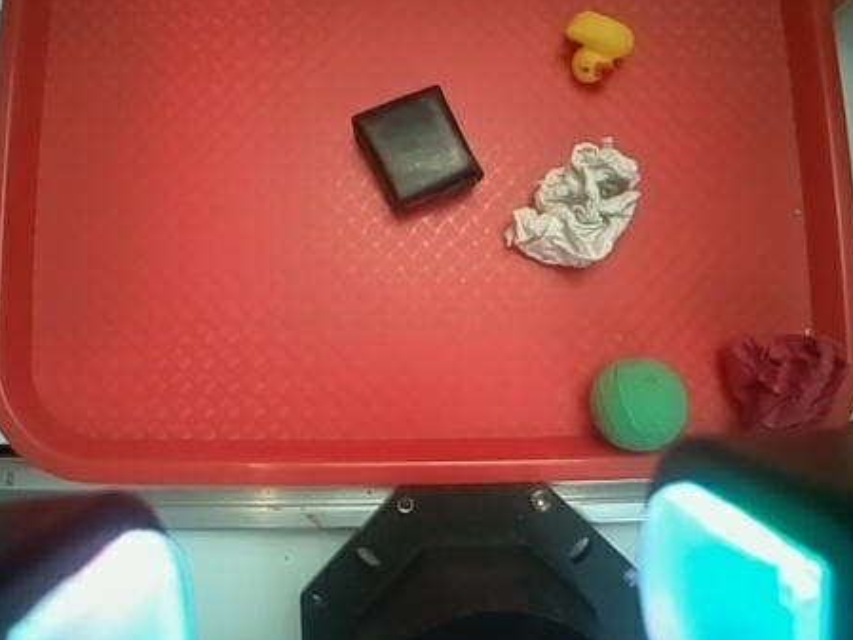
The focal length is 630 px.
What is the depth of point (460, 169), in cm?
29.2
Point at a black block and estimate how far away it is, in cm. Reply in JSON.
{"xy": [417, 147], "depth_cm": 29.2}
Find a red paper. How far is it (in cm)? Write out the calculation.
Pixel: (783, 380)
Endpoints: (724, 381), (842, 381)
Size in the image = 842 - 724 = 118 px
Physical size ≈ 5.5 cm
Distance from the camera = focal length * physical size / size in the image = 630 * 5.5 / 118 = 29.4 cm
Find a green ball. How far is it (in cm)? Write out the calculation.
Pixel: (639, 407)
Endpoints: (589, 405), (688, 405)
Size in the image = 688 - 589 = 99 px
Physical size ≈ 4.5 cm
Distance from the camera = focal length * physical size / size in the image = 630 * 4.5 / 99 = 28.6 cm
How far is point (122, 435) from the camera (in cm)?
30.1
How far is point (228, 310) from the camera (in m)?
0.31
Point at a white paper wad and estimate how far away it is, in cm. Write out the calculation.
Pixel: (578, 204)
Endpoints: (536, 261), (626, 158)
Size in the image = sqrt((626 - 536)^2 + (261 - 158)^2) = 137 px
Physical size ≈ 6.6 cm
Distance from the camera = focal length * physical size / size in the image = 630 * 6.6 / 137 = 30.4 cm
